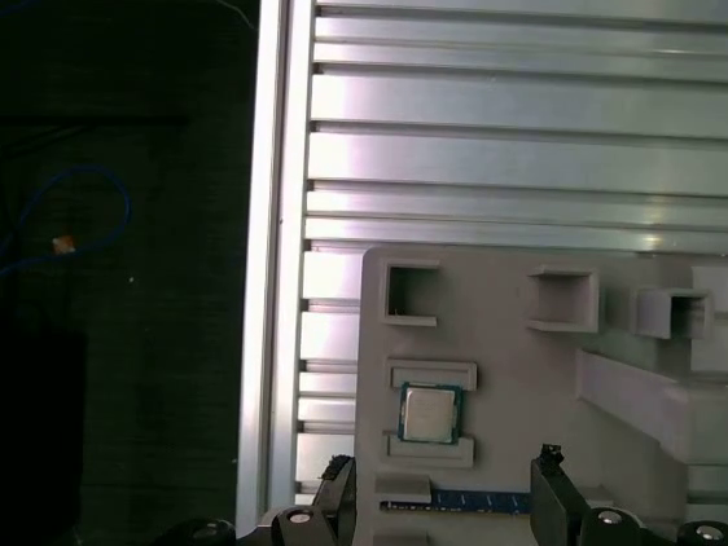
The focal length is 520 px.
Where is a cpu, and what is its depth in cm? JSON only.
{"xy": [428, 412], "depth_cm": 31.8}
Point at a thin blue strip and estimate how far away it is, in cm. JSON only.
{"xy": [454, 503], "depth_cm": 31.2}
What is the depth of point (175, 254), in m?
1.20
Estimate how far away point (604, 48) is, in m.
0.35
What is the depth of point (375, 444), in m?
0.33
